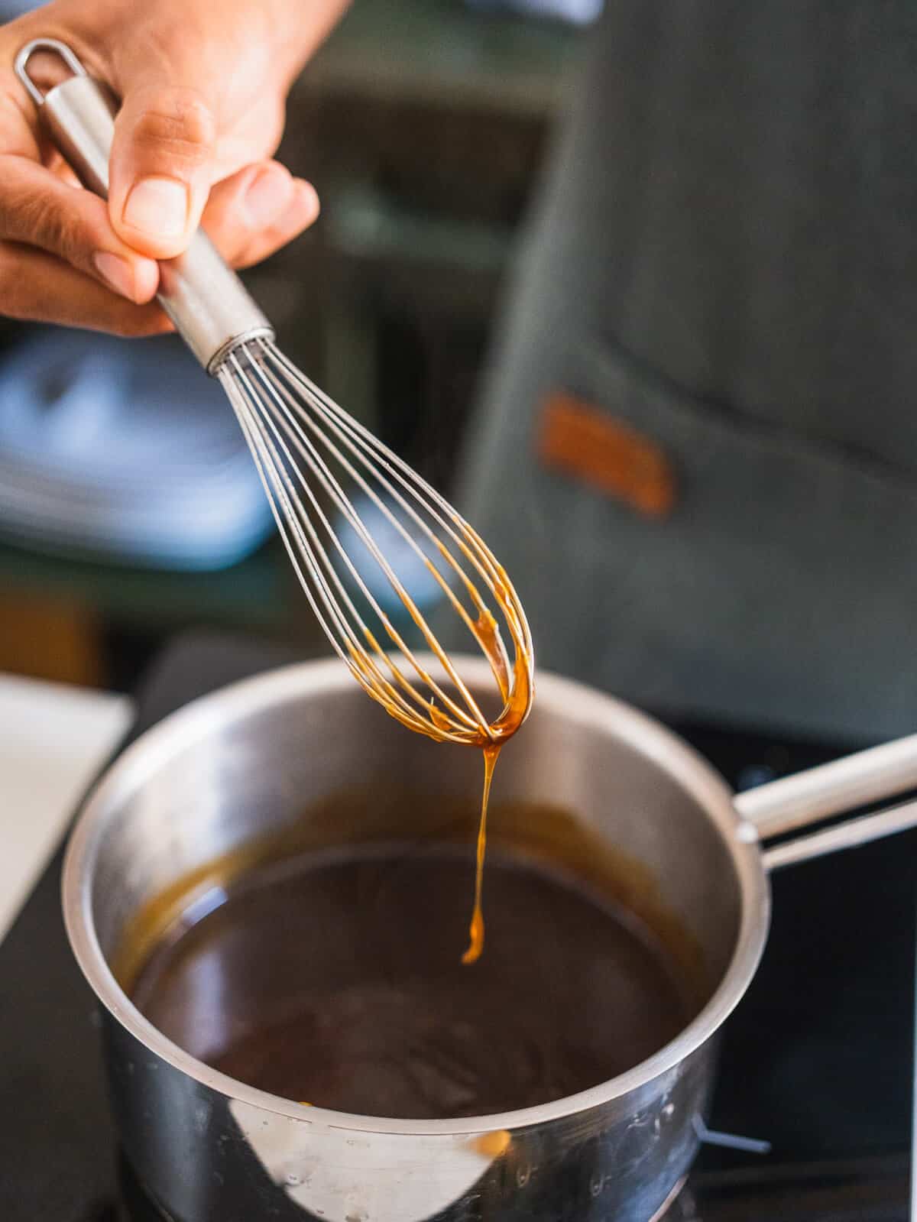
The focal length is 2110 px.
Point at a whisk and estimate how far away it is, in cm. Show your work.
Position in the image: (328, 478)
Endpoints: (30, 43), (504, 737)
Size in pixels = sqrt((504 - 30)**2 + (737 - 43)**2) = 840 px
Real size ~ 20.9 cm
Depth = focal length * real size / size in pixels = 2110 * 20.9 / 840 = 52.5 cm
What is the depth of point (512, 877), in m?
0.62
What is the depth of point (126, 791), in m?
0.55
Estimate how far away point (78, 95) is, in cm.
50.8
